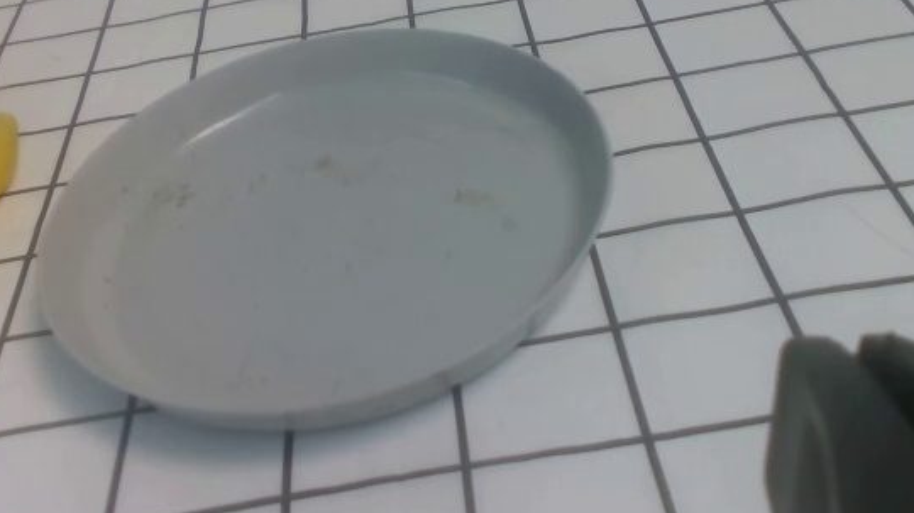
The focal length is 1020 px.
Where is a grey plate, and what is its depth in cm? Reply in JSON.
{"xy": [322, 224], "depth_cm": 35.4}
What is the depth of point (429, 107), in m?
0.399
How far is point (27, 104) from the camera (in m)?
0.446
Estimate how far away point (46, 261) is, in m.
0.337
